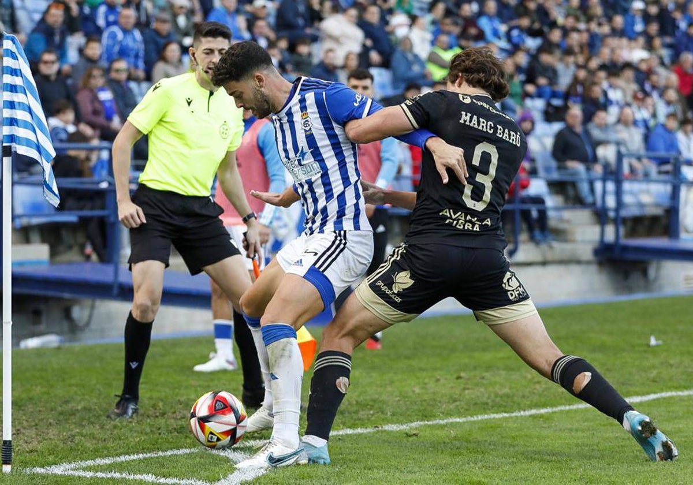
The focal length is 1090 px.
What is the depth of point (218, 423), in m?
5.555
